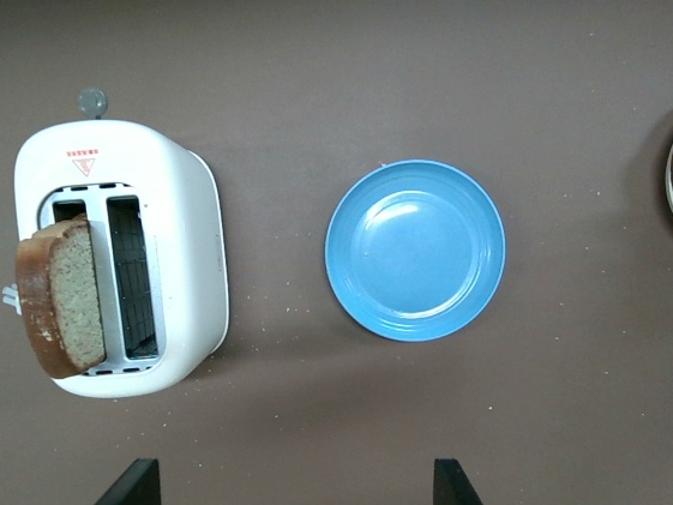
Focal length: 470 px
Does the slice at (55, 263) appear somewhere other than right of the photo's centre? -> yes
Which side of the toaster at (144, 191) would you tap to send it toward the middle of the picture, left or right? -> left
